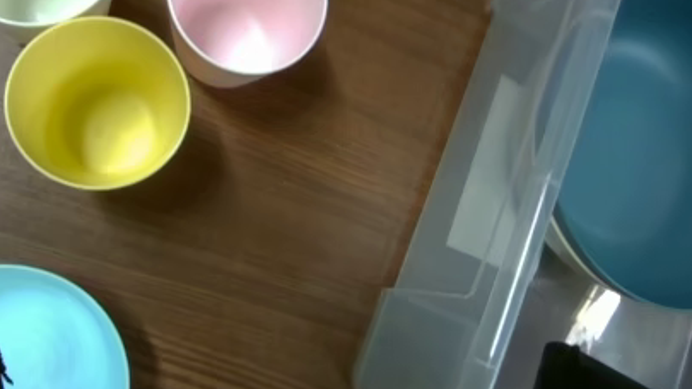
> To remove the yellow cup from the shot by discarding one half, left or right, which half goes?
left
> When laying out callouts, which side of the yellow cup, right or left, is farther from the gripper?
left
